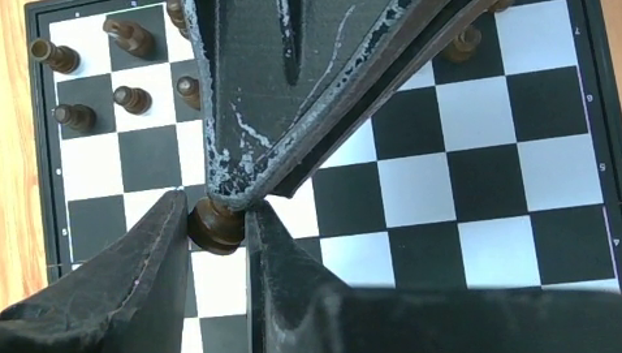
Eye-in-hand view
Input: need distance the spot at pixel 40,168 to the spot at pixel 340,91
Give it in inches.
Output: 10
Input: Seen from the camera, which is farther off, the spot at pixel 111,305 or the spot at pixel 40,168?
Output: spot at pixel 40,168
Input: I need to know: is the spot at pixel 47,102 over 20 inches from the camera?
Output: no
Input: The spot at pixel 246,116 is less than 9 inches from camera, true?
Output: yes
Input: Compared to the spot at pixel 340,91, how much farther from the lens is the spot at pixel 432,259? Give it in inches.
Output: 8
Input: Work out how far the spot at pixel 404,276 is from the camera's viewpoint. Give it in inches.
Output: 12
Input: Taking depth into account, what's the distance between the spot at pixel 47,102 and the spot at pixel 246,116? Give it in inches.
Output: 10
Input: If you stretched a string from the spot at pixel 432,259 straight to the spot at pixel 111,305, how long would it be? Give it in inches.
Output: 10
